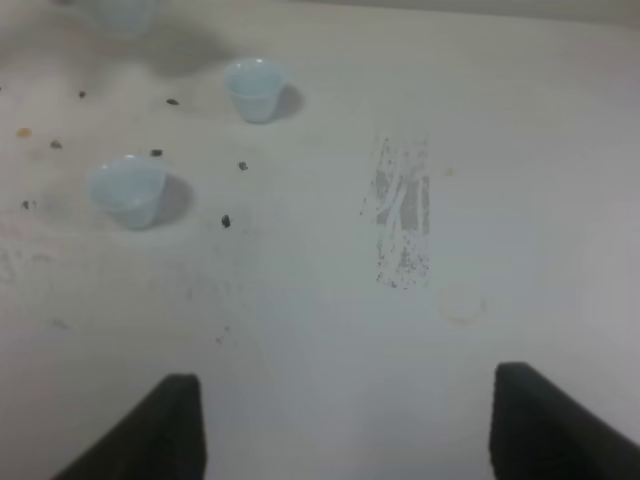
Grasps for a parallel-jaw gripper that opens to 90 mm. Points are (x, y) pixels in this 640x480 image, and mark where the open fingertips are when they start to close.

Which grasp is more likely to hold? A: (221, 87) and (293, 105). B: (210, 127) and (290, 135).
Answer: A

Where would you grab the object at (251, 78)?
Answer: [[213, 99], [295, 98]]

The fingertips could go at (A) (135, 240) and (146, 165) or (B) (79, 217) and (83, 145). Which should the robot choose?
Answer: A

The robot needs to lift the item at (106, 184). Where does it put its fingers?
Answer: [[75, 203], [184, 190]]

